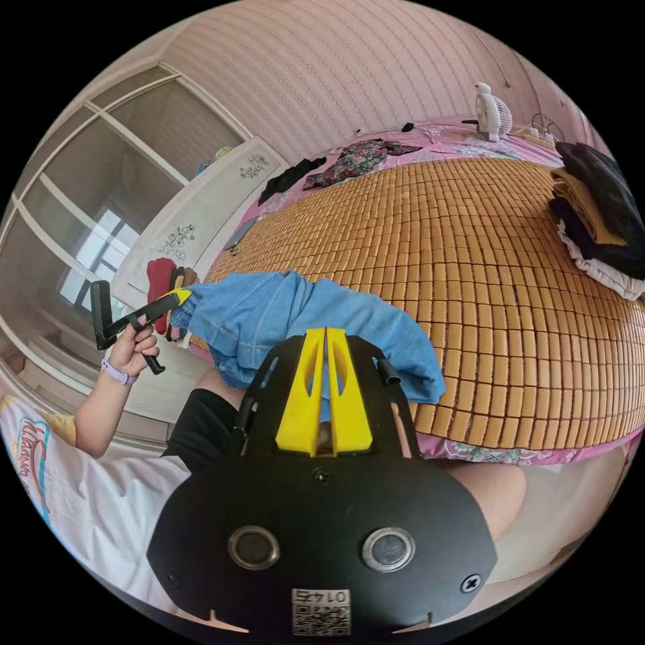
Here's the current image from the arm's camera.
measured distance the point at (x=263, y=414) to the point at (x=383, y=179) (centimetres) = 79
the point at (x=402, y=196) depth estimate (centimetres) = 44
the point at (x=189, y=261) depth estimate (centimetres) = 103
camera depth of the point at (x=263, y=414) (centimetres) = 7
